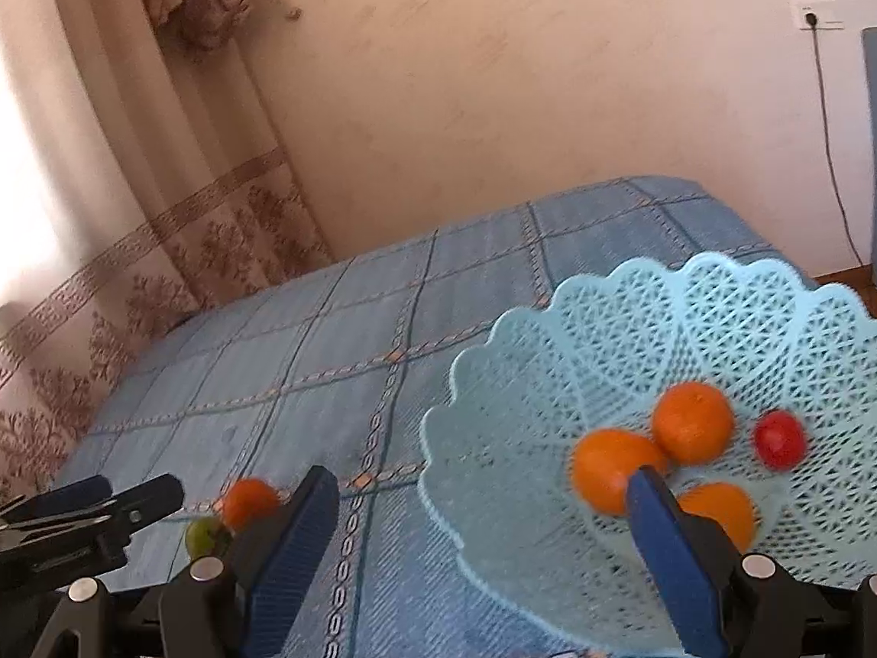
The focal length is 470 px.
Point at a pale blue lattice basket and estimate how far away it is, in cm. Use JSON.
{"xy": [574, 366], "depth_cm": 25.8}
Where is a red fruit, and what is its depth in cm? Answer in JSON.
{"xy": [778, 435], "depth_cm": 17.2}
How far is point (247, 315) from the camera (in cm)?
58.6
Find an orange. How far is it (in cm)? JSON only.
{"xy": [604, 459], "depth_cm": 18.5}
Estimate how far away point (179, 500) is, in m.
0.190
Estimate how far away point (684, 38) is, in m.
0.903
